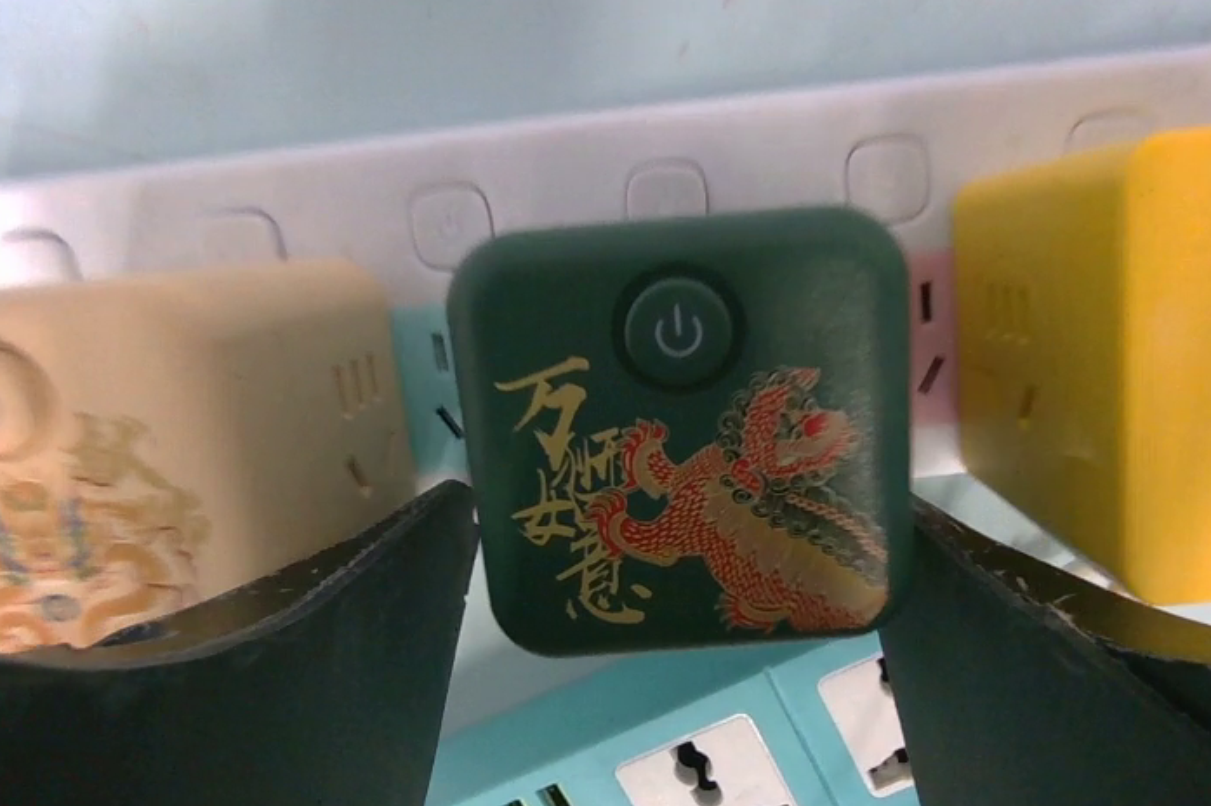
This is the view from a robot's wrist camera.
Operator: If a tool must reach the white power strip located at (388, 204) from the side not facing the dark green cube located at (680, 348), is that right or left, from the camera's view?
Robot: left
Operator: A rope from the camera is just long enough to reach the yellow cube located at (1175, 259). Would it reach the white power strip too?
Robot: no
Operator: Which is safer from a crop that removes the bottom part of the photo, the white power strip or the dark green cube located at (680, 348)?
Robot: the white power strip
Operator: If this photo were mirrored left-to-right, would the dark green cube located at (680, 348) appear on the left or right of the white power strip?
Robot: left
